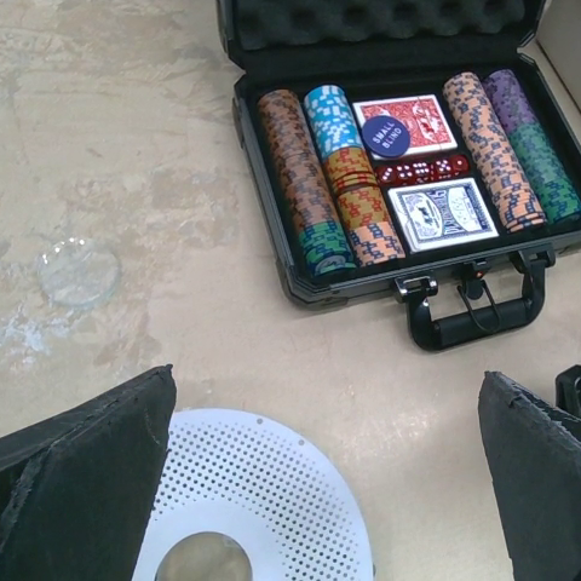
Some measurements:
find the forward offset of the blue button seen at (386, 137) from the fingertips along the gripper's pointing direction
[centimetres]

About 35.6 centimetres along the axis.

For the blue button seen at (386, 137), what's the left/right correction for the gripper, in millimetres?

38 millimetres to the right, more or less.

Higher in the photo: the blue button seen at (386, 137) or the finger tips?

In the photo, the blue button seen at (386, 137) appears higher than the finger tips.

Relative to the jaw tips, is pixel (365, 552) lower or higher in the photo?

In the photo, pixel (365, 552) appears lower than the jaw tips.

